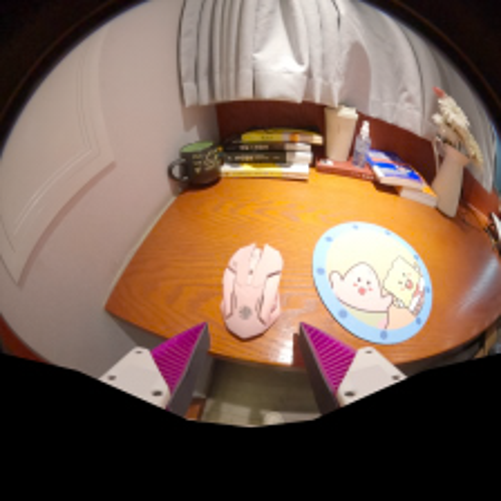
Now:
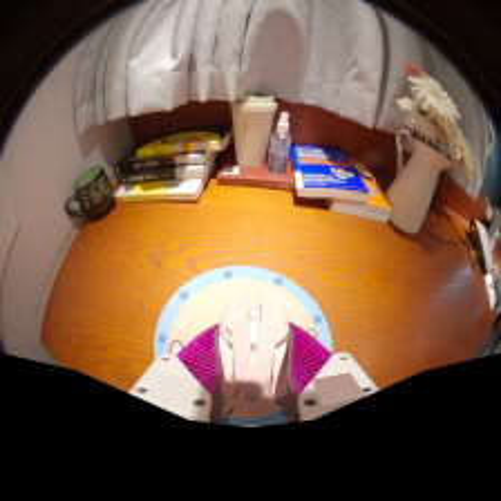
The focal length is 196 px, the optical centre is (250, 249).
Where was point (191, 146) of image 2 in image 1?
[297, 137]
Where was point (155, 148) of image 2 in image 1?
[262, 135]
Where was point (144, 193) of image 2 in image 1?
[256, 169]
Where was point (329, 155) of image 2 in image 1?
[390, 157]
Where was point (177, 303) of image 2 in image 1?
[325, 244]
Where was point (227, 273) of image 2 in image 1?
[354, 226]
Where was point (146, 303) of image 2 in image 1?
[294, 246]
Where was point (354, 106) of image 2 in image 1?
[408, 120]
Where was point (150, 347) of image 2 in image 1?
[311, 278]
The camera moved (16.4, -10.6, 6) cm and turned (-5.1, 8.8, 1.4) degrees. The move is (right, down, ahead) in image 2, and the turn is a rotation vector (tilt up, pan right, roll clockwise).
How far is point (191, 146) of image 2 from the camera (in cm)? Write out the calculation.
In image 1: (297, 137)
Lens distortion: too large to triangulate
Depth by eye ≈ 34.0 cm
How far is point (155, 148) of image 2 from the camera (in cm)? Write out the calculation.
In image 1: (262, 135)
Lens distortion: too large to triangulate
Depth by eye ≈ 34.5 cm
